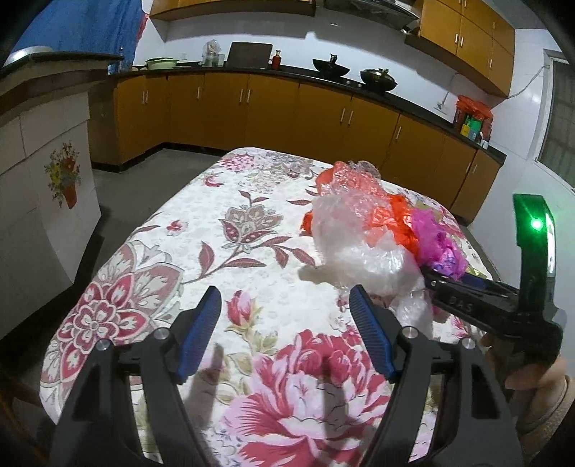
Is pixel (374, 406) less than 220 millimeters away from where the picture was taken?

yes

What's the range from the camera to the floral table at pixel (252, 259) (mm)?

roughly 219 millimeters

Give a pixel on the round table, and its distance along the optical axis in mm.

not in view

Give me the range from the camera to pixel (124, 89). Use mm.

roughly 958 millimeters

